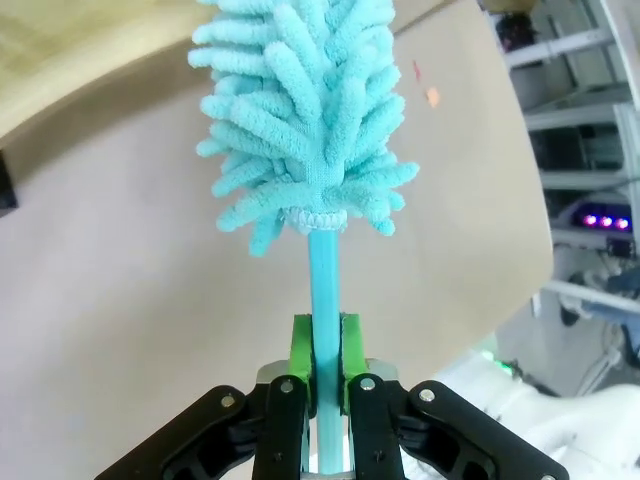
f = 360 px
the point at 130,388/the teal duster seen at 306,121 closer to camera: The teal duster seen at 306,121
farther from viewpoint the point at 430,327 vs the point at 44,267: The point at 430,327
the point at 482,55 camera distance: 40 cm
